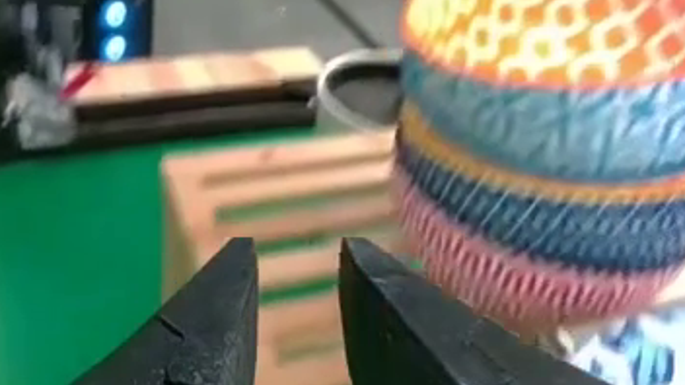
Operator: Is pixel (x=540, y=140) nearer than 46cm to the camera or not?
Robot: yep
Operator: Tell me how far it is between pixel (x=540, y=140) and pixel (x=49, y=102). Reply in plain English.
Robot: distance from pixel (x=540, y=140) to pixel (x=49, y=102) is roughly 52.8cm
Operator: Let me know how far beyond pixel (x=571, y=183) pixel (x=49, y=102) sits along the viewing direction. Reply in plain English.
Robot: The additional distance from the camera to pixel (x=49, y=102), beyond pixel (x=571, y=183), is 38.8cm.
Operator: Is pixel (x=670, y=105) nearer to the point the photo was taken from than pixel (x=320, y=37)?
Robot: yep
